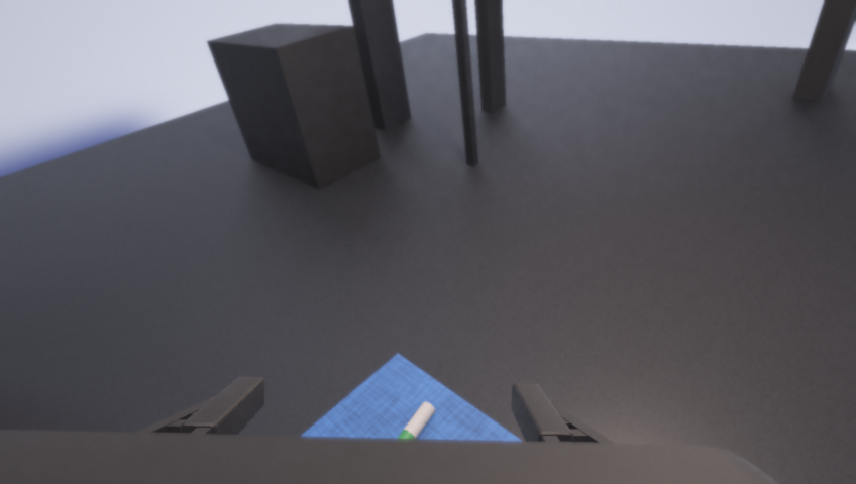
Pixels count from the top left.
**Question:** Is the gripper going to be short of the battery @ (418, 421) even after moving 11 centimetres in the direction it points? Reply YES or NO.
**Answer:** YES.

